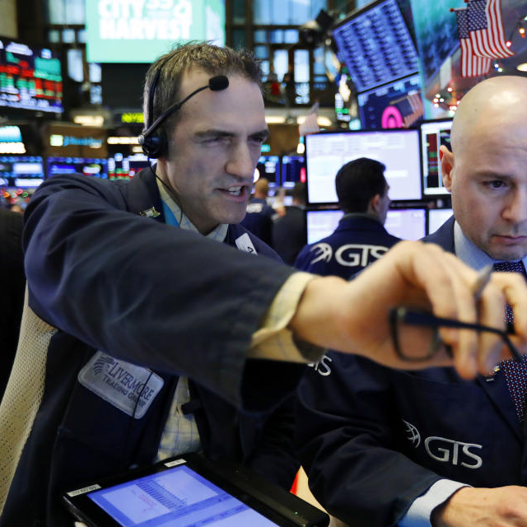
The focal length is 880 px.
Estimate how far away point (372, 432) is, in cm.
117.2
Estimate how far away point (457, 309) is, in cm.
65.9
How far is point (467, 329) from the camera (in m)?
0.66
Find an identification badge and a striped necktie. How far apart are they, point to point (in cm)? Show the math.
Identification badge: pixel (121, 383), depth ≈ 115.5 cm
Striped necktie: pixel (512, 366), depth ≈ 115.8 cm
Gap across the image ≈ 51.6 cm
Depth gap = 115.8 − 115.5 = 0.3 cm
Total distance = √(gap across the image² + depth gap²) = √(51.6² + 0.3²) = 51.6 cm
